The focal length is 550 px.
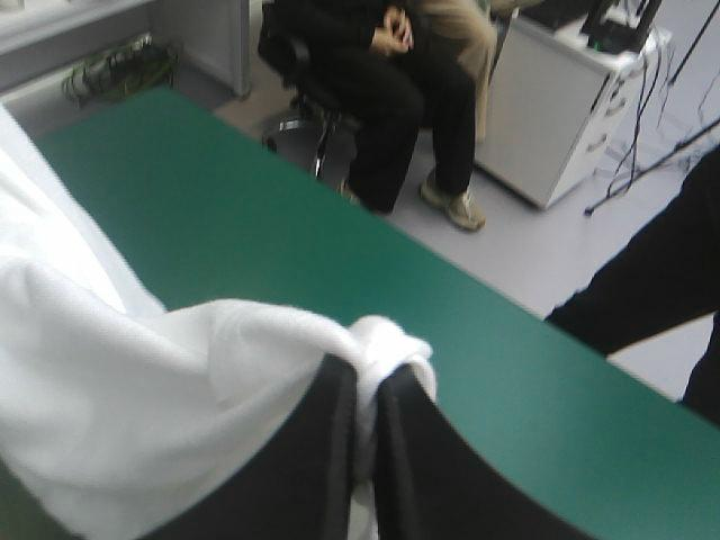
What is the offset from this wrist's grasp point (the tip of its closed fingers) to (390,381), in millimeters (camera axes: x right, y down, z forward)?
(4, -7, -21)

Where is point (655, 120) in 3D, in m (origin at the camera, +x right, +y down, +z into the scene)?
(1.480, -0.615, 2.802)

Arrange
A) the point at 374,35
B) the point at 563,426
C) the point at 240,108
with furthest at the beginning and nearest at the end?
the point at 240,108 → the point at 374,35 → the point at 563,426

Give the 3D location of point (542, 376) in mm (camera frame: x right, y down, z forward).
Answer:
(225, 162, 683)

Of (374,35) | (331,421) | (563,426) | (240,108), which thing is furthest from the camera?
(240,108)

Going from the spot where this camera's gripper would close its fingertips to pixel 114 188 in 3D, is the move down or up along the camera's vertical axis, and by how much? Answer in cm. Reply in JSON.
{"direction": "up", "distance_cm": 11.1}

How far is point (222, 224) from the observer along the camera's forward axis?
2.547 feet

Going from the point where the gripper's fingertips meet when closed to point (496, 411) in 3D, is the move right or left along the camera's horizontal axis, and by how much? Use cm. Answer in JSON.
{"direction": "right", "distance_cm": 15.7}

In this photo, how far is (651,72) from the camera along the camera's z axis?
2111mm

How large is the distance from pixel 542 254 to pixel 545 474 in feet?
5.032

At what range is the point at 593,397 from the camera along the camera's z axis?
2.209ft

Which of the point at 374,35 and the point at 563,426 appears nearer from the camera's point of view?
the point at 563,426

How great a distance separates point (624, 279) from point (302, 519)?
3.911ft

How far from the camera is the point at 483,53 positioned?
1873mm

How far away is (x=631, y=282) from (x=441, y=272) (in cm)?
53.6

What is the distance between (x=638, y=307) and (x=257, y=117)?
1.684 meters

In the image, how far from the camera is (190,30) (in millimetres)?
2420

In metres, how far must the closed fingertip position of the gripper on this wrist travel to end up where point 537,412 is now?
0.588

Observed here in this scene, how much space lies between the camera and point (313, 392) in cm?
9.8

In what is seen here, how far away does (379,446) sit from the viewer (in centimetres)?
9.5

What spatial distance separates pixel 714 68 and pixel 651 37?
5.318 ft

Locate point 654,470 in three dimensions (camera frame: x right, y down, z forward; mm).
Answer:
(327, 251, 621)

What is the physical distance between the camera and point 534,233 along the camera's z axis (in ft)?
6.948

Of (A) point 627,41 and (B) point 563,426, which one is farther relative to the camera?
(A) point 627,41

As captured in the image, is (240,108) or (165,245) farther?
(240,108)

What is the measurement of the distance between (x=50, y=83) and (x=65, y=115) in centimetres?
19.9

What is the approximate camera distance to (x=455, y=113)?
1.849 metres
